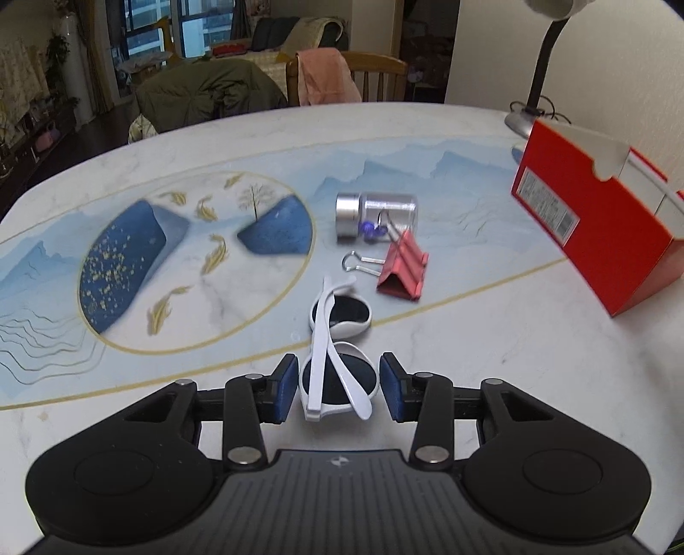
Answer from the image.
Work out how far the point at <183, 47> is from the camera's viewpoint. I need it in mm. Around 3132 millimeters.
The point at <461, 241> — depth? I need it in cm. Around 28.9 centimeters.
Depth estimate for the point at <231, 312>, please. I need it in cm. Around 22.8 centimeters.
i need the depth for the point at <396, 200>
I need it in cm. Around 26.4 centimeters.
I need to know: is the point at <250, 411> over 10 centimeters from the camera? Nope.
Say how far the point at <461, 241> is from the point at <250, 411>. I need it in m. Around 0.265 meters.
